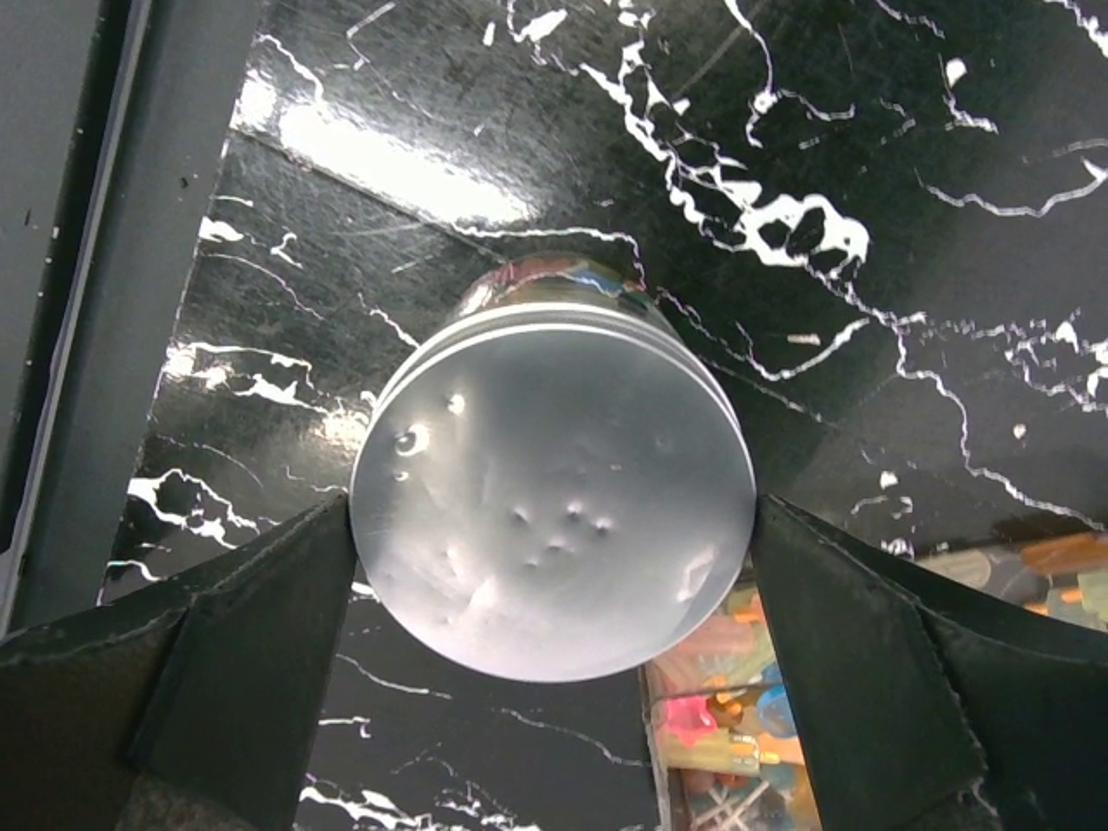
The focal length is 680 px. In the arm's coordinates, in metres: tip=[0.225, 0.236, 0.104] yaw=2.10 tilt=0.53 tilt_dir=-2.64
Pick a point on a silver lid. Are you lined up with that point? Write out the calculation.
Silver lid: at (551, 492)
Where the gripper would land: (552, 511)
Error right in the picture ~ 0.000 m
Error up in the picture ~ 0.009 m
Picture right, in the arm's axes = (cos(yaw), sin(yaw)) = (cos(2.10), sin(2.10)) = (-0.505, 0.863)
Picture up, in the arm's axes = (-sin(yaw), cos(yaw)) = (-0.863, -0.505)
Move = error right * picture right + error up * picture up = 0.000 * (-0.505, 0.863) + 0.009 * (-0.863, -0.505) = (-0.008, -0.005) m
Target = tip + move = (0.225, 0.236) + (-0.008, -0.005) = (0.217, 0.231) m
Distance to move = sqrt((-0.008)**2 + (-0.005)**2) = 0.009 m
Lined up (within 0.02 m)? 0.009 < 0.02, so yes
